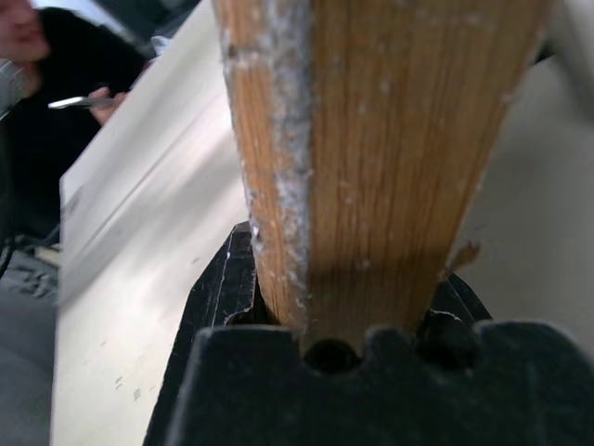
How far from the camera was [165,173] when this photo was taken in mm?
320

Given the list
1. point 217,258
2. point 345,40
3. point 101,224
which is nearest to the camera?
point 345,40

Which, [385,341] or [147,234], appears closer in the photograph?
[385,341]

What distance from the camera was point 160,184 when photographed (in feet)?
1.036

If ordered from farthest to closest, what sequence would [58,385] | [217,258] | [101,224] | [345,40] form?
1. [101,224]
2. [58,385]
3. [217,258]
4. [345,40]

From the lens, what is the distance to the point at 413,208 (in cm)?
6.0

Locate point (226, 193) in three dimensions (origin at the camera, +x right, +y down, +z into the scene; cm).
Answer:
(-4.1, -1.8, 22.9)

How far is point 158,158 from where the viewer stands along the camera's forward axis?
1.167 ft

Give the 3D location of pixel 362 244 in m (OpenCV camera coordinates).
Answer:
(0.012, 0.004, 0.062)

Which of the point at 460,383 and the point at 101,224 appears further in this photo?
the point at 101,224

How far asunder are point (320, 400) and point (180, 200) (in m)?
0.240

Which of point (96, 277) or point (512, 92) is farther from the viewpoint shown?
point (96, 277)

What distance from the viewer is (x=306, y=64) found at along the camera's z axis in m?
0.046

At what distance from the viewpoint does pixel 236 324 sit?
0.063 m

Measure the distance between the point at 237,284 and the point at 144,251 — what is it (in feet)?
0.734

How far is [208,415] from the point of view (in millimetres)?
47

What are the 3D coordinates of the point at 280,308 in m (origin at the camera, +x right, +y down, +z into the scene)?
(-0.002, 0.015, 0.064)

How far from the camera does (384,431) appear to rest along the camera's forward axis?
48 millimetres

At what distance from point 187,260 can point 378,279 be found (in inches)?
7.03

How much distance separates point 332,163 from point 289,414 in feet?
0.115

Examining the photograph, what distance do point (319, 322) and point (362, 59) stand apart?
0.139 feet

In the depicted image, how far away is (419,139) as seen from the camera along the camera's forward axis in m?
0.053
